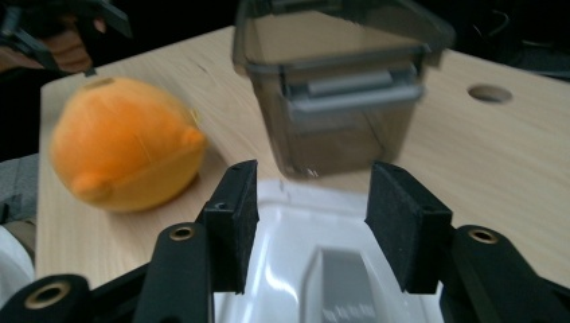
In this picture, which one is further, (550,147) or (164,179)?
(550,147)

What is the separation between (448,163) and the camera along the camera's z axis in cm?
28.7

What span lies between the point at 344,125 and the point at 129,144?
0.18 metres

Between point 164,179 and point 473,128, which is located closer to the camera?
point 164,179

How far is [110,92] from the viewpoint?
25.3 centimetres

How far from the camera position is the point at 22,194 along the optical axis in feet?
4.41

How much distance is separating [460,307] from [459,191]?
229 millimetres

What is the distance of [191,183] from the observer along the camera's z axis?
1.009 feet

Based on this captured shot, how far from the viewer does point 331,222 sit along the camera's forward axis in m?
0.21

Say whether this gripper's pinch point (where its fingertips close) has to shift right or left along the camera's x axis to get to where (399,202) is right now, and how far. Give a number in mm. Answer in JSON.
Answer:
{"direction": "right", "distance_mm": 22}

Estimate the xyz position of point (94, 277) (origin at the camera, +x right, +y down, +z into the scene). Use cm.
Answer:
(-15.5, 9.5, 23.7)

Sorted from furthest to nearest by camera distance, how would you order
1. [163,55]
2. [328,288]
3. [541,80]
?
[163,55], [541,80], [328,288]

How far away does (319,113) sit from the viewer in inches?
8.34

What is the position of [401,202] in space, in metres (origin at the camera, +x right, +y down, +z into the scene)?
(0.031, 0.011, 0.078)

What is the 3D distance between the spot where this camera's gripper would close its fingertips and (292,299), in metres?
0.10

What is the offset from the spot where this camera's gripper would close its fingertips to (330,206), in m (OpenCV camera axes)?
(0.026, 0.028, 0.112)

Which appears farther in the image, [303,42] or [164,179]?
[303,42]

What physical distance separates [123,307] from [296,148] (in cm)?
21.4

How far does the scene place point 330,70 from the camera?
0.20 meters

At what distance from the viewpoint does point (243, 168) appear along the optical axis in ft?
0.30

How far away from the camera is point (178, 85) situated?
0.49 meters

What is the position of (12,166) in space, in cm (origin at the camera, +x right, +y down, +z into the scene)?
(-142.4, 2.5, 151.9)

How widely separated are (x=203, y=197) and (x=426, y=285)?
24.6cm

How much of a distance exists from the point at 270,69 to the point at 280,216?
0.10 m

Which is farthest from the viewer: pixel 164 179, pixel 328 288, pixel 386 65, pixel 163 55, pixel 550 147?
pixel 163 55

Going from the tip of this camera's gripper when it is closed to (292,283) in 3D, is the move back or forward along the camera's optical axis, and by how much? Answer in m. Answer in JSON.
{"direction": "forward", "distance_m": 0.069}

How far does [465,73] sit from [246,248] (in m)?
0.45
